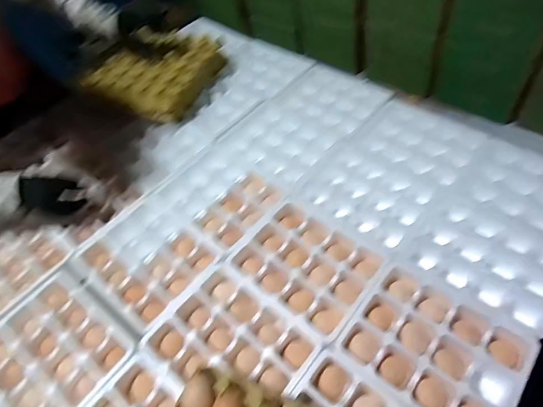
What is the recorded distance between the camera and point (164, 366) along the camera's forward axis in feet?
1.92

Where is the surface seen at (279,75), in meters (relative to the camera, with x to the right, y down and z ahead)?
(0.026, -0.358, 1.030)

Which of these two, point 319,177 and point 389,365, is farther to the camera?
point 319,177

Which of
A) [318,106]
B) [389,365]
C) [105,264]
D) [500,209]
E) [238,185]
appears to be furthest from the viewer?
[318,106]

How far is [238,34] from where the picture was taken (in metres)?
1.13

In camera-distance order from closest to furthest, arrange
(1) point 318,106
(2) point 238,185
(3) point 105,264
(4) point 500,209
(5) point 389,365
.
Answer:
1. (5) point 389,365
2. (4) point 500,209
3. (3) point 105,264
4. (2) point 238,185
5. (1) point 318,106

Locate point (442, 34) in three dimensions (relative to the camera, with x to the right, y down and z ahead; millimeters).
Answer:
(395, -389, 814)

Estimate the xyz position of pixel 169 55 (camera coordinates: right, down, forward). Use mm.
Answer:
(-261, -383, 981)

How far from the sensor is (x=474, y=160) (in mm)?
728

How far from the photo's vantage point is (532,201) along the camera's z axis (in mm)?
653

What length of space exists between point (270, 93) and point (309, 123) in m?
0.18

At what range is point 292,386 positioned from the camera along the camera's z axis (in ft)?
1.76

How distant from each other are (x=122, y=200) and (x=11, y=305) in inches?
10.58

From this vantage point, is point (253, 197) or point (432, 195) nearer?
point (432, 195)

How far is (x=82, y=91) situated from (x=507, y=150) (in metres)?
1.04

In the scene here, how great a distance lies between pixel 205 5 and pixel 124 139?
18.55 inches

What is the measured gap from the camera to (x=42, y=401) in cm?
60.1

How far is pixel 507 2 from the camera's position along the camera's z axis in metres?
0.69

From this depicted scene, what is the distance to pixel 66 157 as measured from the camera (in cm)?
97.7

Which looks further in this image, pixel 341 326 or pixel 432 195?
pixel 432 195

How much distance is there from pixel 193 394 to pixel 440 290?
40.8cm

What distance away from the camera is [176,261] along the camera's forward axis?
2.367 feet

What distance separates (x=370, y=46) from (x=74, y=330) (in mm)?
913
